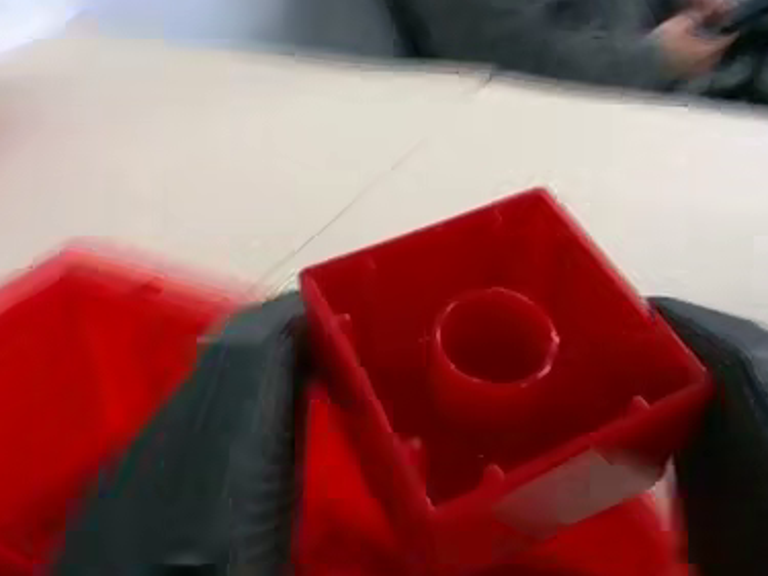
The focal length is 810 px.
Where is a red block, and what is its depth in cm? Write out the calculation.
Location: (515, 392)
Edge pixels: (450, 221), (576, 521)
Apparent size = sqrt((576 - 450)^2 + (521 - 221)^2) = 325 px
Real size: about 3.8 cm
Distance from the camera = focal length * real size / apparent size = 810 * 3.8 / 325 = 9.5 cm
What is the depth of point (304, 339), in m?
0.09
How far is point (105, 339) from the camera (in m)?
0.22
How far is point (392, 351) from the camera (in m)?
0.10
